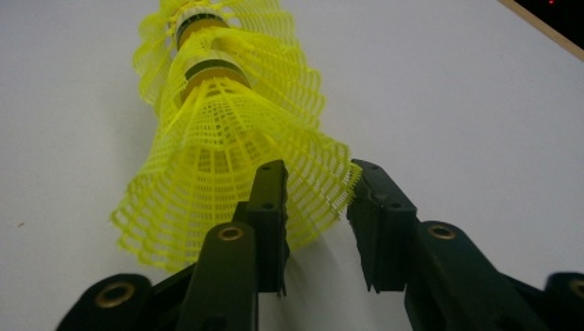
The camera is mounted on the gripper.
1. At what distance from the camera does pixel (350,64) appear in meters? Tell me briefly.
Close to 0.193 m.
2. Say the depth of pixel (491,159). In meters, please. Tell me briefly.
About 0.170 m.
3. I'd like the distance from the camera to pixel (338,126). In meters, please. Tell me briefly.
Somewhere near 0.159 m.
4. Checking: how far is pixel (340,282) from my camera right now in meters? Answer in a sentence.
Its depth is about 0.112 m.
5. Tell me how far into the scene pixel (364,17) sits, measured from the camera. In meters, please. Answer in a sentence.
The camera is 0.232 m from pixel (364,17).
6. What is the depth value of pixel (431,179) in meters? Tell me briefly.
0.152 m, roughly.
7. Can you tell how far pixel (420,315) is from the camera in meters? Tell me briefly.
Roughly 0.066 m.
